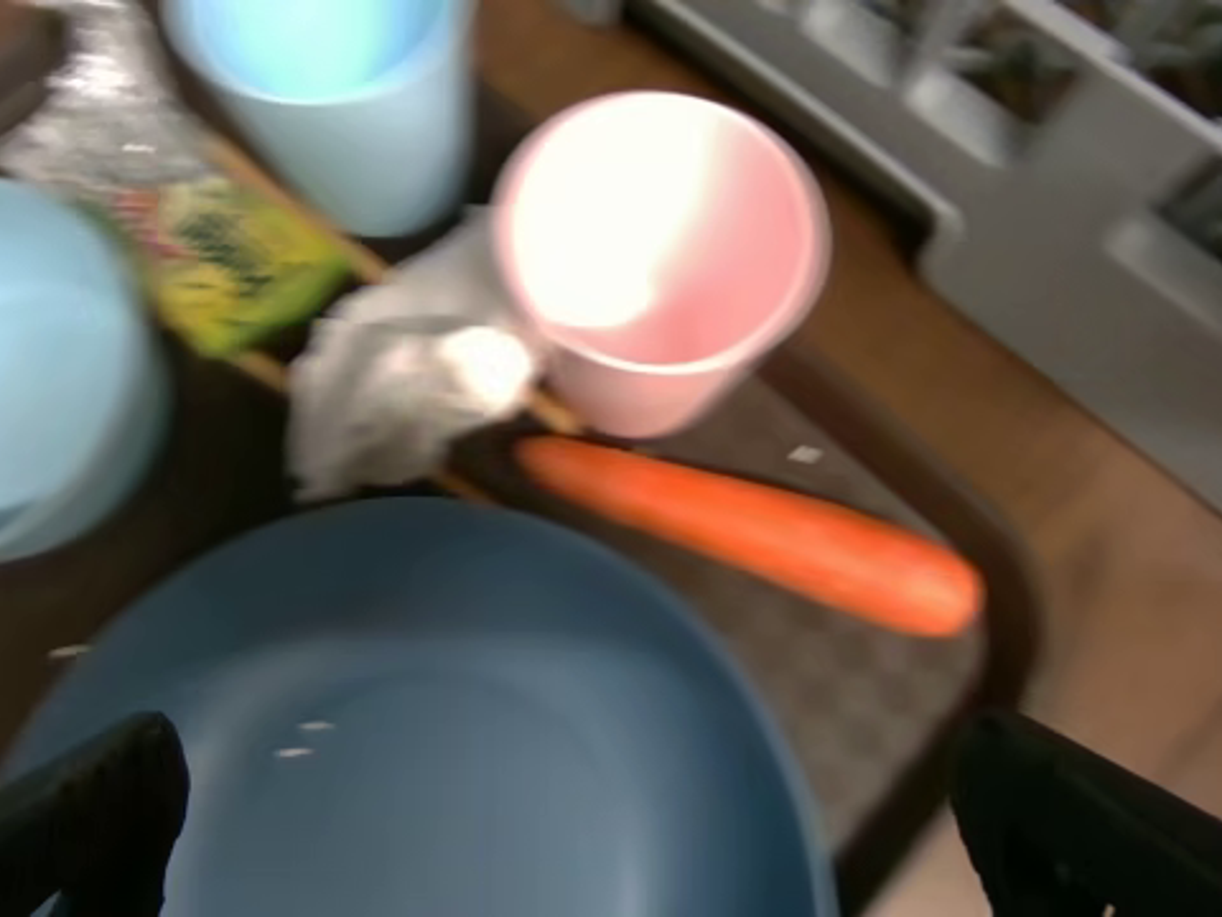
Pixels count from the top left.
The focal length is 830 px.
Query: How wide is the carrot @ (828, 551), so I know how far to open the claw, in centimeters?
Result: I'd estimate 2.4 centimeters.
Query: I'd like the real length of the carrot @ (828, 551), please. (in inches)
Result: It comes to about 5.5 inches.
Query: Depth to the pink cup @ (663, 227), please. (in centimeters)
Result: The pink cup @ (663, 227) sits about 23.4 centimeters away.
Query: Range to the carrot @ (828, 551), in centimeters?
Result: It's about 23.4 centimeters away.
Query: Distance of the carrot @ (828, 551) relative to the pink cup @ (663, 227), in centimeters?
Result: Roughly 10.3 centimeters in a straight line.
